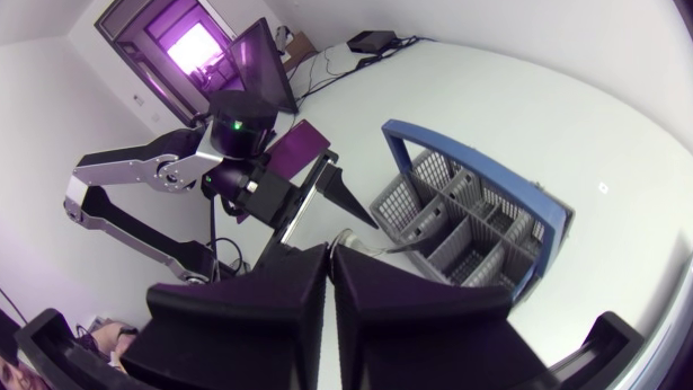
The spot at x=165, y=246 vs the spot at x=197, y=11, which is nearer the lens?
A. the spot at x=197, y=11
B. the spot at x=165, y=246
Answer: B. the spot at x=165, y=246
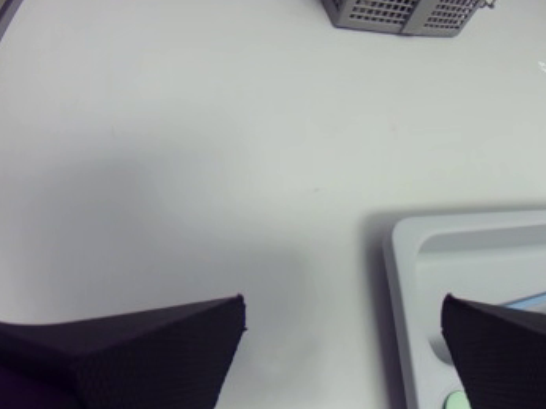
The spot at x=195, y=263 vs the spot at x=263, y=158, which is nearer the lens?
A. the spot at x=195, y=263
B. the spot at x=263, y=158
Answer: A. the spot at x=195, y=263
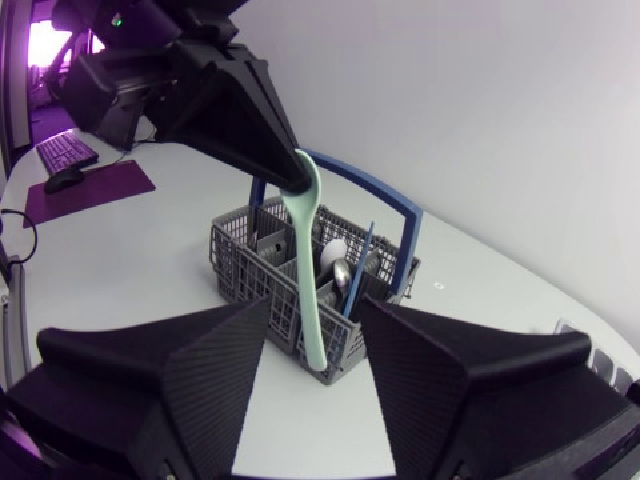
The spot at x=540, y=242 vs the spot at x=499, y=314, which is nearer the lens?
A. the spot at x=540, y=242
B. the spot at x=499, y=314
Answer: B. the spot at x=499, y=314
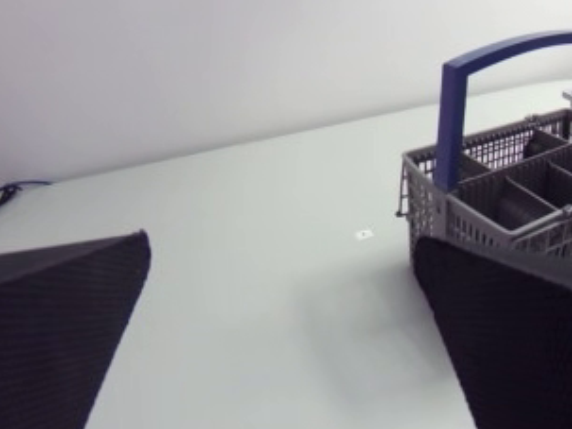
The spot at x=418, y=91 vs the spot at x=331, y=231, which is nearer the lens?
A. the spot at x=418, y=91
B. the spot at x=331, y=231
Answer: B. the spot at x=331, y=231
